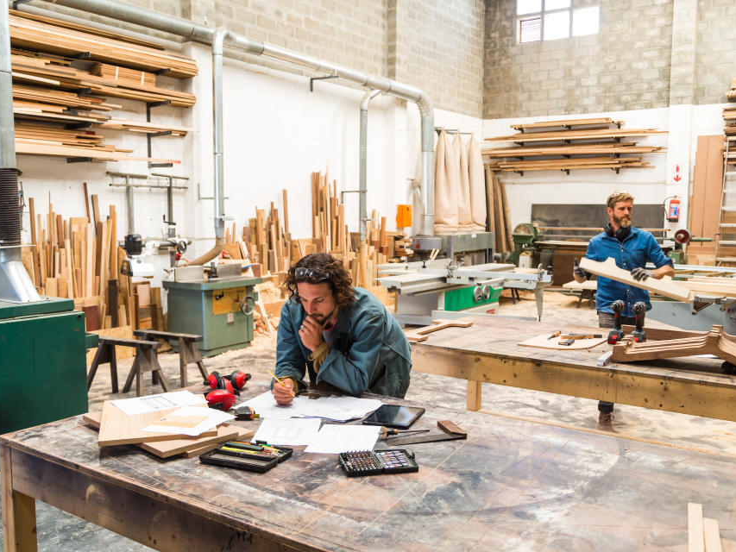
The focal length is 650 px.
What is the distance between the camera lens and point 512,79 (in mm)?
10337

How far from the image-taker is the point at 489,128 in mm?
10532

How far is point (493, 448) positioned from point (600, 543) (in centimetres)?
48

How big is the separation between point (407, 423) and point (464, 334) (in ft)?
5.01

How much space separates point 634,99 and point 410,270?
5684 millimetres

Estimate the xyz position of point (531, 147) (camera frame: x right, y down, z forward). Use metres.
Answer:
(2.55, -1.99, 10.09)

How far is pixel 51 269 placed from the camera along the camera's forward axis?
16.0 ft

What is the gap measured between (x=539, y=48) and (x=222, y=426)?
9688 mm

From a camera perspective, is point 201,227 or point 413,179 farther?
point 413,179

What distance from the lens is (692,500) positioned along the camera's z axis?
54.2 inches

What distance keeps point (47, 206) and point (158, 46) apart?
1691mm

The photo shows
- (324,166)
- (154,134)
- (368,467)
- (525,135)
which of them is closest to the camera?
(368,467)

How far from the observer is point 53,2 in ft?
14.9

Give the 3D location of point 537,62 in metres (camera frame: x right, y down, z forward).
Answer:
(2.66, -3.34, 10.13)

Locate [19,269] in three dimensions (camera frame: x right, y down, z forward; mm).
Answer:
(-1738, -32, 3231)

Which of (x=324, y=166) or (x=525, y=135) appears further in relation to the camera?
(x=525, y=135)

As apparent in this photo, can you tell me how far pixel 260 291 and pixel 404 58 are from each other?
3961 millimetres

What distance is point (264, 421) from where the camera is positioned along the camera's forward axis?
189cm

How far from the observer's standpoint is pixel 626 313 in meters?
3.71

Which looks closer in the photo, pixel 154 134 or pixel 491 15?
pixel 154 134

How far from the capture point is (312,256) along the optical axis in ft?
7.49

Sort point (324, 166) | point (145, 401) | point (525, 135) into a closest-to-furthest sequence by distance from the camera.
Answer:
1. point (145, 401)
2. point (324, 166)
3. point (525, 135)

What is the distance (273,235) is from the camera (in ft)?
21.9
